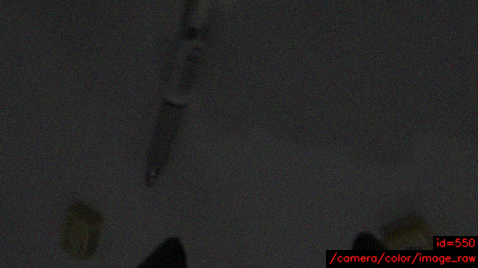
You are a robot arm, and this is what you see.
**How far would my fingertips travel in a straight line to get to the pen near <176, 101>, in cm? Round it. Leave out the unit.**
12

